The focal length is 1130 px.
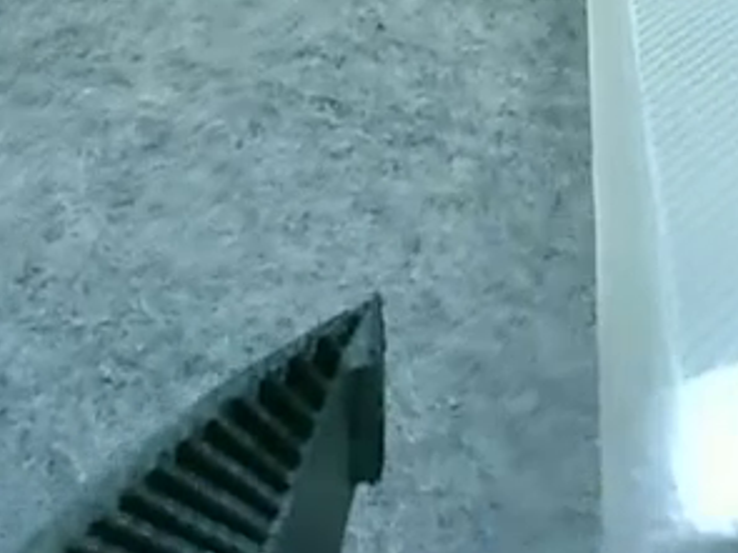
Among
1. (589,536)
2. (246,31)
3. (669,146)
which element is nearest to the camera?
(589,536)

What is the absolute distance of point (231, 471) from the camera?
106mm

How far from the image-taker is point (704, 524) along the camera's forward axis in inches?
3.44

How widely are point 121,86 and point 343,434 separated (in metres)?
0.139

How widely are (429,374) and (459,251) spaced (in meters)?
0.025

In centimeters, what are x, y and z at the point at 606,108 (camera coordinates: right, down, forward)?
(4.8, -3.3, 22.2)

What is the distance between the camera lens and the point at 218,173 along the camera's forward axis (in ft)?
0.742

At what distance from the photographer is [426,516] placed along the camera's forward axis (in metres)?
0.194

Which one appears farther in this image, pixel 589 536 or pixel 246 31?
pixel 246 31

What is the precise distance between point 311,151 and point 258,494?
130 millimetres

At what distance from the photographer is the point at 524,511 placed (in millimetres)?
193

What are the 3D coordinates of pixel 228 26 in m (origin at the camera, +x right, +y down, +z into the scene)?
(-0.030, -0.054, 0.242)

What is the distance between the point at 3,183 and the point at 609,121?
12.2 cm

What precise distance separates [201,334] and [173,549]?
0.117 meters

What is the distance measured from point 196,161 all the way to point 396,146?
4.0 cm

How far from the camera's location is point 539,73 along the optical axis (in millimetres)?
229

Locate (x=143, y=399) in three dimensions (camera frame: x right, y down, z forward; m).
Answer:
(-0.040, 0.022, 0.208)

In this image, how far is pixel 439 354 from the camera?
206 mm

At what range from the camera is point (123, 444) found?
0.205 metres

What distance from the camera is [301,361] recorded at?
12.3 centimetres

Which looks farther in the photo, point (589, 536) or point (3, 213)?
point (3, 213)

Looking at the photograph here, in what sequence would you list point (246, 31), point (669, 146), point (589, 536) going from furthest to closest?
point (246, 31)
point (669, 146)
point (589, 536)
